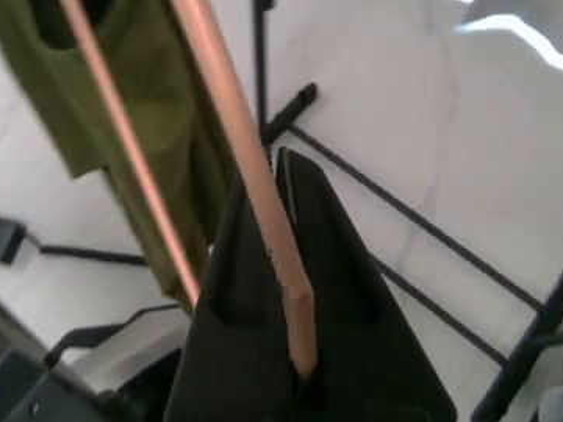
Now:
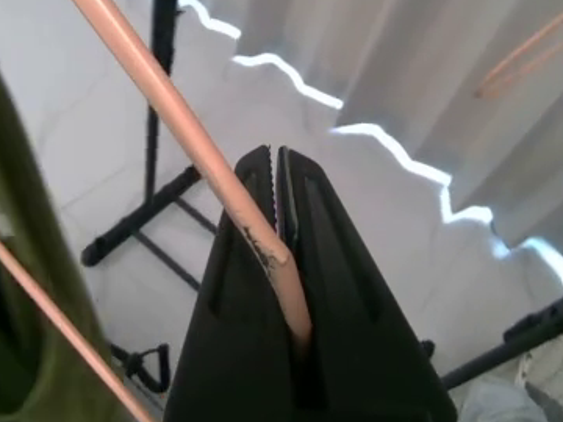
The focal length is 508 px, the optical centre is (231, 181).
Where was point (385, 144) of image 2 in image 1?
[526, 38]
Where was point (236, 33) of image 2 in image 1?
out of view
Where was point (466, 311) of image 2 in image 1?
out of view
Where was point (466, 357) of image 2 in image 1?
out of view
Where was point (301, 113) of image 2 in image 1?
[420, 11]
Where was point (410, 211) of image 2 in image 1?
[558, 116]
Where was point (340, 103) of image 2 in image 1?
out of view
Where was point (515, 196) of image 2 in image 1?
out of view
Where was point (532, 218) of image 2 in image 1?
out of view
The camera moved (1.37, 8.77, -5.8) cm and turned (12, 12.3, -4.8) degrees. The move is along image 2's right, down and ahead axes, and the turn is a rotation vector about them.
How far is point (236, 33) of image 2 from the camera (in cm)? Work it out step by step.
In image 1: out of view, so can't triangulate
Estimated depth ~ 171.5 cm
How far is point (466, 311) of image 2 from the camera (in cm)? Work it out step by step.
In image 1: out of view, so can't triangulate
Estimated depth ~ 128.0 cm
